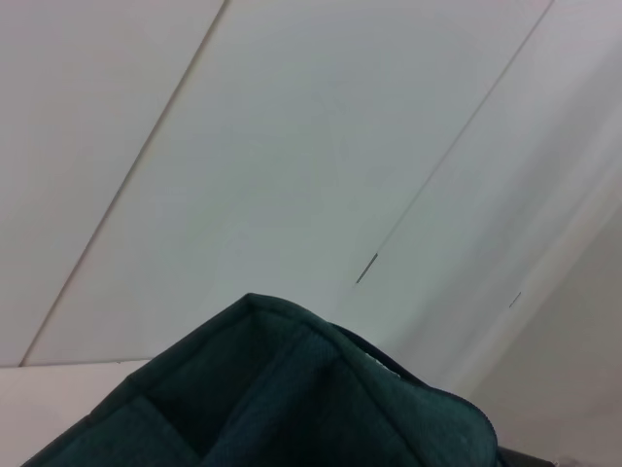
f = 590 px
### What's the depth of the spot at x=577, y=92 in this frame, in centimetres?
I'd estimate 83.8 cm.

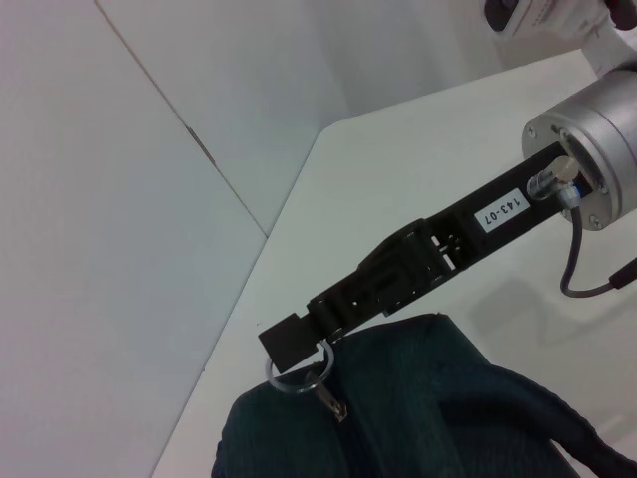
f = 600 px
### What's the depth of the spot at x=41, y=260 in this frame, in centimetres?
I'd estimate 42.0 cm.

